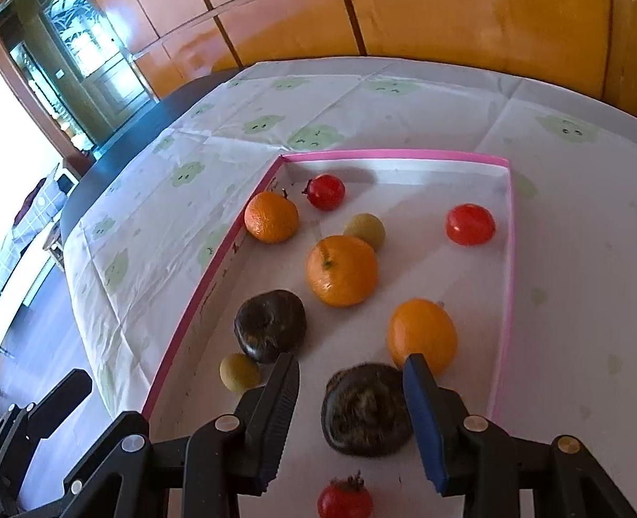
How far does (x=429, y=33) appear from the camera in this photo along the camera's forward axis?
1.138 ft

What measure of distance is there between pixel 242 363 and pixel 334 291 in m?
0.07

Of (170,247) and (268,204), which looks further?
(170,247)

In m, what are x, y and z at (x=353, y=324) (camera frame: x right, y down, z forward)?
(0.020, 0.038, 0.185)

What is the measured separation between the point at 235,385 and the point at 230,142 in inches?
12.47

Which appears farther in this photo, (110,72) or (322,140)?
(110,72)

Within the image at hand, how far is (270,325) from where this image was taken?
175 mm

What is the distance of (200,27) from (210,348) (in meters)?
0.80

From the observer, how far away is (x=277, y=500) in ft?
0.45

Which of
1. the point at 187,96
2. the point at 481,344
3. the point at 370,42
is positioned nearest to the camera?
the point at 481,344

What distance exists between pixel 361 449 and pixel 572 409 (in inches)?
4.45

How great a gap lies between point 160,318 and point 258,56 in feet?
2.01

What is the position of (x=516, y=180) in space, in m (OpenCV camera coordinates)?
(0.148, -0.062, 0.206)

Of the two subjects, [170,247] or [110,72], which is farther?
[110,72]

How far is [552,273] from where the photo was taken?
0.16 metres

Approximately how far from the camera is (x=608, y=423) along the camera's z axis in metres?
0.10

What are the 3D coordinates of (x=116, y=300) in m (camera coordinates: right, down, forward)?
(-0.213, 0.039, 0.291)

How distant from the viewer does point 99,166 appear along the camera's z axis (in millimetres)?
643

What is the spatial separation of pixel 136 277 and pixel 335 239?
0.23 m

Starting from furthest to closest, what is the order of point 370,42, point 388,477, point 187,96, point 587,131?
point 187,96
point 370,42
point 587,131
point 388,477

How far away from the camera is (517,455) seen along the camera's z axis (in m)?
0.06

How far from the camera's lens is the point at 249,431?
7.3 centimetres

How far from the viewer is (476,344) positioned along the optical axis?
152mm
